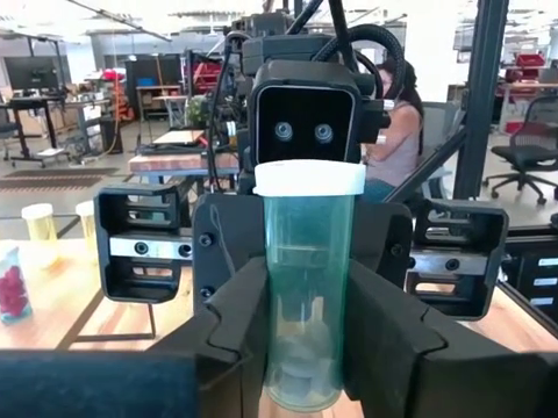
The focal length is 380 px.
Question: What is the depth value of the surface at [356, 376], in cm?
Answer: Around 8.9 cm

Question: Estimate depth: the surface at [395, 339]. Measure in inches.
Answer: Around 2.7 in

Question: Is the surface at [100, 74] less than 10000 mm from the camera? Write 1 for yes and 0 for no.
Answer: 1

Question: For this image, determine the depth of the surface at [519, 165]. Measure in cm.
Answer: Around 345.8 cm

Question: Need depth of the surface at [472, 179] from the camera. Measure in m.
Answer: Around 0.658 m

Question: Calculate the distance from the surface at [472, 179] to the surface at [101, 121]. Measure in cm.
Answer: Around 542.7 cm

